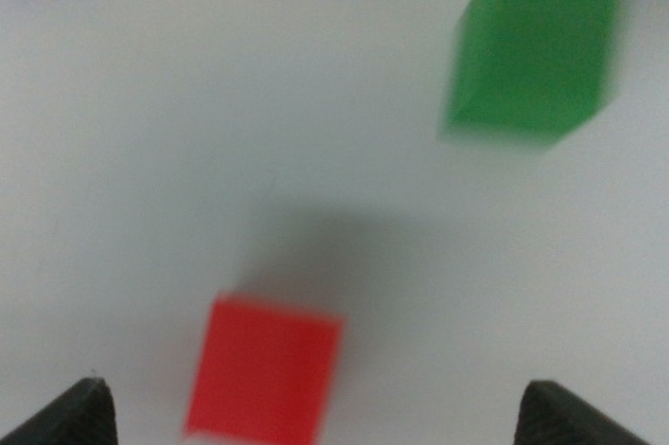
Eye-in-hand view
1. Which way should I push the red cube at column 258, row 401 to get it farther from the green cube at column 538, row 42: right or left, from the camera's view?
left
2. Turn this photo 90° to the right: does the green cube at column 538, row 42 end up above or below the red cube at column 258, row 401?
below
3. If y coordinates were measured upward from the bottom edge of the photo, which of the red cube at column 258, row 401 or the green cube at column 538, row 42 would have the larger y?
the green cube
